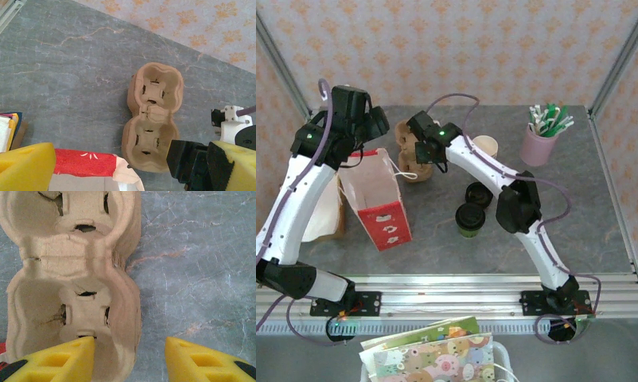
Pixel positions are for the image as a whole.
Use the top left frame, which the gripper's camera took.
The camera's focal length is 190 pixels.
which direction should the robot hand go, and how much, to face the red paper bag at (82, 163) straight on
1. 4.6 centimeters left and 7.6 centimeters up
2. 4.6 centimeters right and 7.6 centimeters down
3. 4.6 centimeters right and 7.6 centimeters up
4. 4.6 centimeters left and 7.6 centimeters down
4. 4.6 centimeters left and 7.6 centimeters down
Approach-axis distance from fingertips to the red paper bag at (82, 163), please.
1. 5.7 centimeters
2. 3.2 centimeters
1. 5.7 centimeters
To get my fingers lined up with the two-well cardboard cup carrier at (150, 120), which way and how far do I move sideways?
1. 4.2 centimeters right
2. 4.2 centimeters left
1. 4.2 centimeters right
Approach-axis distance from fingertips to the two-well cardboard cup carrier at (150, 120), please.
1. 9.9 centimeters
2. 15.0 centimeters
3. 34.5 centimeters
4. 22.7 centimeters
4. 22.7 centimeters
